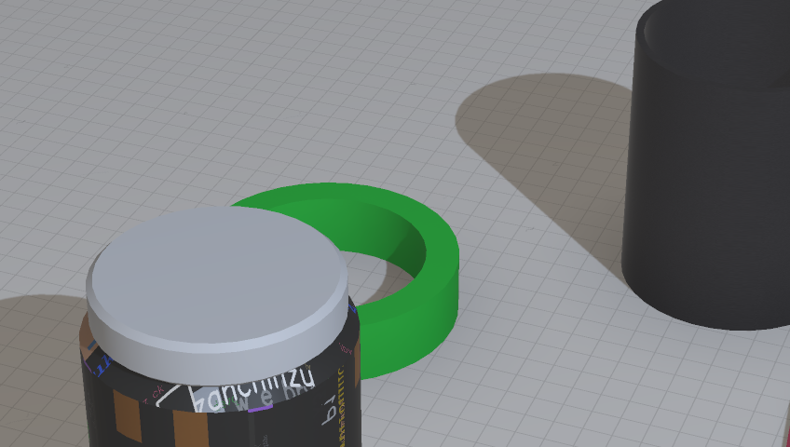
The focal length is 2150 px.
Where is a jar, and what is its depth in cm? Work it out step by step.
Position in the image: (221, 335)
Edge pixels: (81, 326), (359, 326)
Span in the image = 359 - 81 = 278 px
Physical span ≈ 8.2 cm
Depth = focal length × physical span / span in the image = 2150 × 8.2 / 278 = 63.4 cm
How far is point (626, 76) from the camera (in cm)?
97.1
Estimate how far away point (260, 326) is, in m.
0.602
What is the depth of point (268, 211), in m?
0.653
